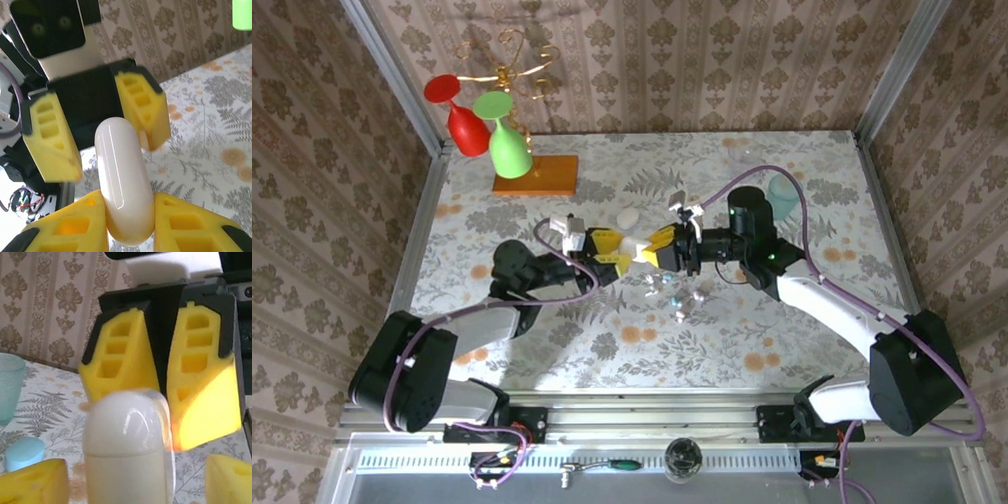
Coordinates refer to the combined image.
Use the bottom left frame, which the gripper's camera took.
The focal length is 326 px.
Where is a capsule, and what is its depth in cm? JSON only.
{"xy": [127, 470], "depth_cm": 8.5}
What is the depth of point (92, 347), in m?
0.15
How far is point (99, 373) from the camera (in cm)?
14.1
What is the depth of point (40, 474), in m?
0.08
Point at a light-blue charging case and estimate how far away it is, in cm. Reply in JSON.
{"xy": [25, 452], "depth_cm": 42.5}
